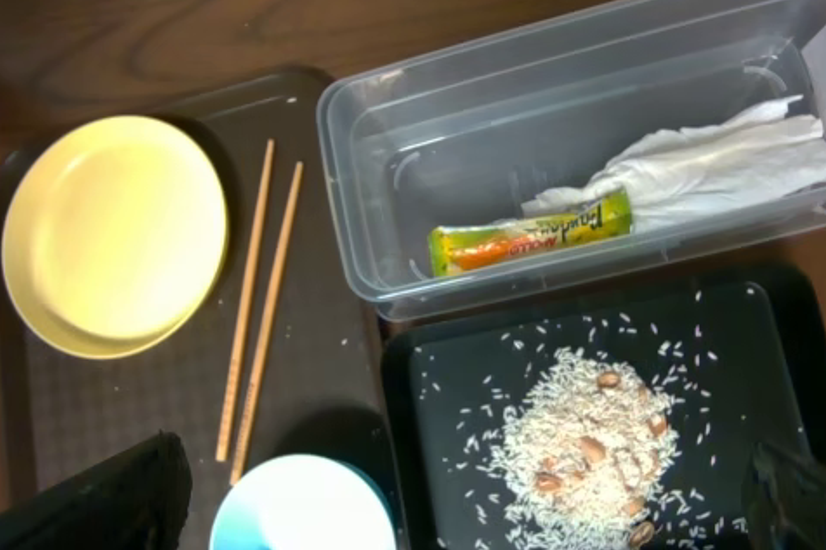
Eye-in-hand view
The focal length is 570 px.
Quick check: width of the yellow plate @ (113, 240) (centimetres)? A rough figure will do.
Answer: approximately 18 cm
Tell me the distance from the viewpoint to the yellow plate @ (113, 240). (in centimetres) A rough figure will do.
Answer: approximately 44 cm
